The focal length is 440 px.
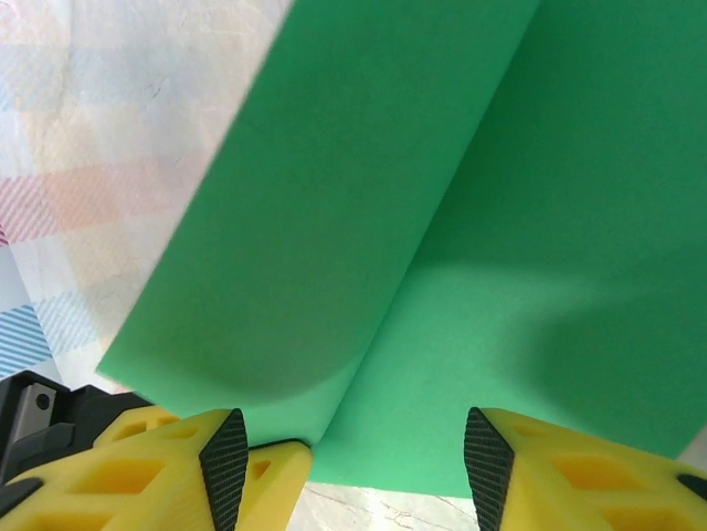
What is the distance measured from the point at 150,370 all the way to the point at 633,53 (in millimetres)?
118

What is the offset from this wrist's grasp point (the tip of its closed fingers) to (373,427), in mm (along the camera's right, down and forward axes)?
(7, 16, 45)

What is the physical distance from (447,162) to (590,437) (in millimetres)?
57

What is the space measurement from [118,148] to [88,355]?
0.288 metres

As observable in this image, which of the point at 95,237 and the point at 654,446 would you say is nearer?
the point at 654,446

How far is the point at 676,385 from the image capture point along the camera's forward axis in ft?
0.261

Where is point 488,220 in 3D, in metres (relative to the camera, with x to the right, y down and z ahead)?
(0.030, -0.010, 0.093)

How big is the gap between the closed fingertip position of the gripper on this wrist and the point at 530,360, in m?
0.042

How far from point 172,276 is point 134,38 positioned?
0.130 m

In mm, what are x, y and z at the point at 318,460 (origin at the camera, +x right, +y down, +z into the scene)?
(-10, 67, 151)

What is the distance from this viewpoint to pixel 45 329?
21.74 inches

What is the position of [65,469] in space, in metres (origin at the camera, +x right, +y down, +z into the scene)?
(-0.043, 0.031, 0.066)

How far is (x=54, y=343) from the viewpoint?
1.766 feet

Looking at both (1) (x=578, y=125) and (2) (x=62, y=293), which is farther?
(2) (x=62, y=293)

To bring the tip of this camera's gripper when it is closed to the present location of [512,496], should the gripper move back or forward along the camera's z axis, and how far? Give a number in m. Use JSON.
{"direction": "back", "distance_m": 0.025}

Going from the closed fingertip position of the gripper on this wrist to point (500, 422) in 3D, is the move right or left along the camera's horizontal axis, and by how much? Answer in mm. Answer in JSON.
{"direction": "right", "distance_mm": 27}

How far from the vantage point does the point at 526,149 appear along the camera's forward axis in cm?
8.4

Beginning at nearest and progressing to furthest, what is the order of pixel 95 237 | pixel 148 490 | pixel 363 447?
1. pixel 148 490
2. pixel 363 447
3. pixel 95 237

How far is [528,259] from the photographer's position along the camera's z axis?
9.0 cm

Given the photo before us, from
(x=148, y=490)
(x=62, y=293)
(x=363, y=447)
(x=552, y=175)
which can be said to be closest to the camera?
(x=148, y=490)

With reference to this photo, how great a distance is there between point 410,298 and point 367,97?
2.09 inches

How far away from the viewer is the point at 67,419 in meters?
0.164

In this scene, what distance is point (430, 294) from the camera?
0.108 m

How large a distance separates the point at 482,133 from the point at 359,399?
86mm

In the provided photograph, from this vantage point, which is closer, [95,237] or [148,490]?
[148,490]

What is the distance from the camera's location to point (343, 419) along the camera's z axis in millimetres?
141

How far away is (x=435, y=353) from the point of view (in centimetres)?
11.3
